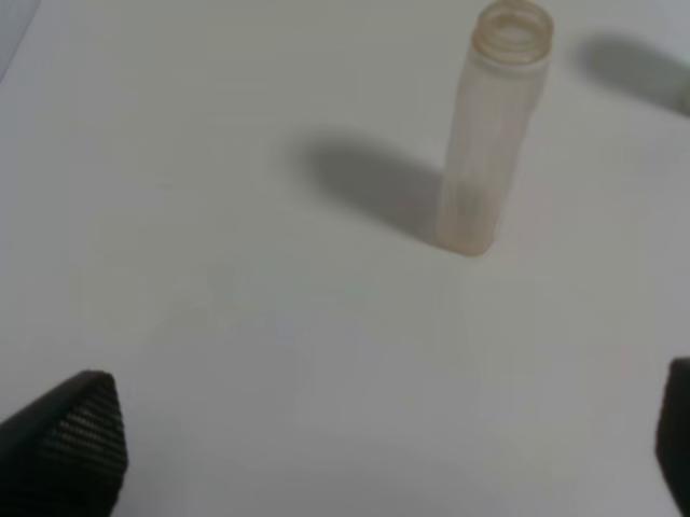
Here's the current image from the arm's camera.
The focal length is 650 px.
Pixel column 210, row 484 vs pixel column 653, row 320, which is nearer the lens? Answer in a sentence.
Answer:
The nearer one is pixel column 210, row 484.
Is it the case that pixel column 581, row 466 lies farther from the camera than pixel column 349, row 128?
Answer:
No
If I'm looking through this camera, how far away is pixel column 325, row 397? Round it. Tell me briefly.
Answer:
37cm, roughly.
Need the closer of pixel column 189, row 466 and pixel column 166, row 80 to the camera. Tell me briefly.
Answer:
Looks like pixel column 189, row 466.
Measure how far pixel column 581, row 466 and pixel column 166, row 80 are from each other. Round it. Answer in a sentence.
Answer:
They're about 42cm apart.
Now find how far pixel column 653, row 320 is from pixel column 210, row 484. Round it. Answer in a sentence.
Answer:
That's roughly 27cm.
